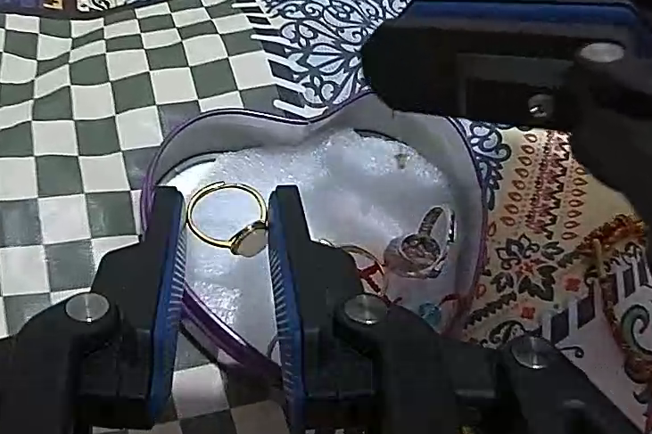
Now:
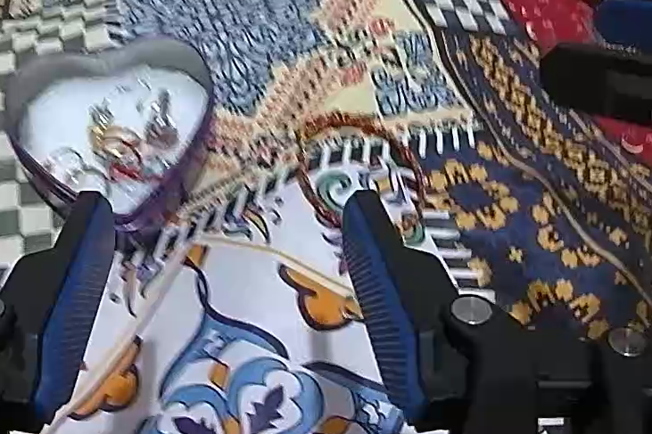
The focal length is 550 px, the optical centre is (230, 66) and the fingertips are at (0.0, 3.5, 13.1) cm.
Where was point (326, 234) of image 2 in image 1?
[636, 392]
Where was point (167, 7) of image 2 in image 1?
[342, 25]
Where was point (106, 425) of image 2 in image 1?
out of view
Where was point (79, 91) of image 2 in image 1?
[264, 173]
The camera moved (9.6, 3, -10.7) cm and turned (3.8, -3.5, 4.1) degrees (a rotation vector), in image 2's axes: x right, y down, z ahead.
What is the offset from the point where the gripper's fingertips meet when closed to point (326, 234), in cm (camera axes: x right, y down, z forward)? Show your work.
Match in image 1: (636, 392)
Lens distortion: too large to triangulate
Estimated depth ≈ 20.1 cm
Right of the camera ≈ 3.6 cm
Down from the camera ≈ 6.4 cm
From the fingertips = (right, down, depth) - fingertips = (3.6, 6.4, 20.1) - (0.0, 3.5, 13.1) = (3.6, 2.9, 7.0) cm
Would closing now pinch that exact spot? no
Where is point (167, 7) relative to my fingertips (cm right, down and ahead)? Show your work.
Match in image 1: (342, 25)
Lens distortion: small
Without the rotation = (342, 25) rotated by (-3.8, 3.5, -4.1) degrees = (375, 52)
Shift in x = 375 - 167 = 208 px
Pixels from centre = 375 - 230 = 145 px
Depth = (focal length × move right - pixels from centre × move ahead) / shift = (550 × 9.6 - 145 × (-10.7)) / 208 = (5280 - (-1551.5)) / 208 = 6831.5 / 208 = 32.8 cm
Right of the camera = (x - centre x) × depth / focal length = (167 - 230) × 32.8 / 550 = -3.8 cm
Down from the camera = (y - centre y) × depth / focal length = (7 - 66) × 32.8 / 550 = -3.5 cm
From the fingertips = (right, down, depth) - fingertips = (-3.8, -3.5, 32.8) - (0.0, 3.5, 13.1) = (-3.8, -7.0, 19.7) cm
Would closing now pinch that exact spot? no
